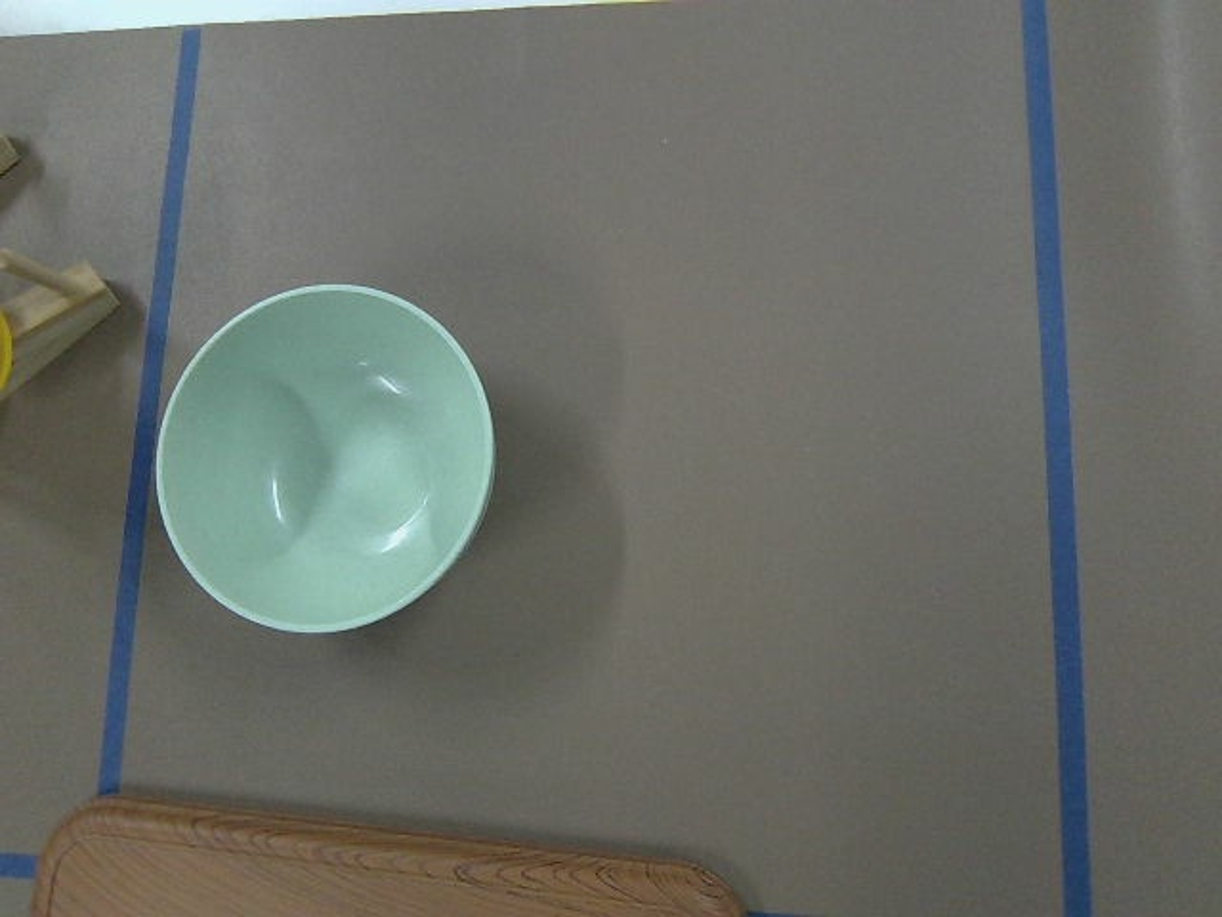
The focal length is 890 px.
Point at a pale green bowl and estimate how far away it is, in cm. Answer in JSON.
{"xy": [325, 447], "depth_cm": 39.3}
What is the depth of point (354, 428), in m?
0.39
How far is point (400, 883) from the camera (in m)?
0.35
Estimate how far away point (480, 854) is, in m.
0.35
